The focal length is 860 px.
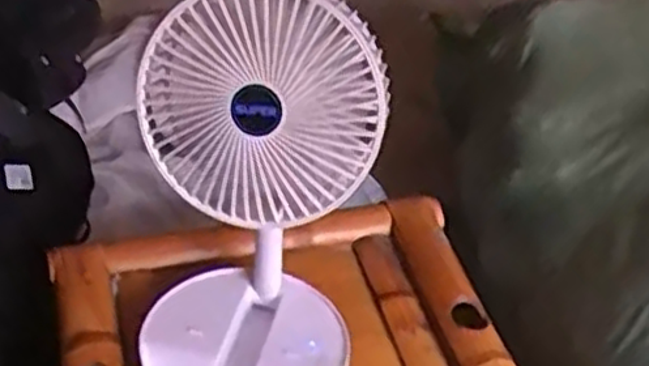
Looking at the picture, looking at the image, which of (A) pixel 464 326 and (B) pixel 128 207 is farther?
(B) pixel 128 207

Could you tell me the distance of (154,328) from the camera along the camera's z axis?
67.5cm

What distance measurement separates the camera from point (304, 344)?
0.67 metres

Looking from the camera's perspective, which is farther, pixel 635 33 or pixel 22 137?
pixel 635 33

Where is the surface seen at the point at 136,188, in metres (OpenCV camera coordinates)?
(-0.260, 0.008, 1.179)

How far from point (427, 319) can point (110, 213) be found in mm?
544

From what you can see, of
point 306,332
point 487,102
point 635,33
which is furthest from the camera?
point 487,102

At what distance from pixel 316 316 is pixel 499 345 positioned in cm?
15.7

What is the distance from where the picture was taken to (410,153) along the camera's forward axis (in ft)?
4.45

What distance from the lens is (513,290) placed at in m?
0.83

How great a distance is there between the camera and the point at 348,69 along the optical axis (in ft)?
1.84

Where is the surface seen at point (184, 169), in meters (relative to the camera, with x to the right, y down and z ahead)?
(-0.097, -0.010, 0.594)

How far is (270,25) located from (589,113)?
1.481ft

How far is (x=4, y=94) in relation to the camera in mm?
781

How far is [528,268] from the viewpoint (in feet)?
2.73

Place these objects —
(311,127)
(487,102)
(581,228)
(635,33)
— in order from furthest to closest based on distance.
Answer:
(487,102) > (635,33) > (581,228) > (311,127)

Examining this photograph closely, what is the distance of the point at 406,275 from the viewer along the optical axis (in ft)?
2.65

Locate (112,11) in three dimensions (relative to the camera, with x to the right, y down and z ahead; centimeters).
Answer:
(-46.4, -37.6, 187.8)

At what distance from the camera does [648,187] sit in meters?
0.81

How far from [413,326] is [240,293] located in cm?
15.5

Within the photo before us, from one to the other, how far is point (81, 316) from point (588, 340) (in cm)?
42.6

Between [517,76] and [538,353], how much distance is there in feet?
1.32

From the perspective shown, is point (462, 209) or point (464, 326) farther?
point (462, 209)
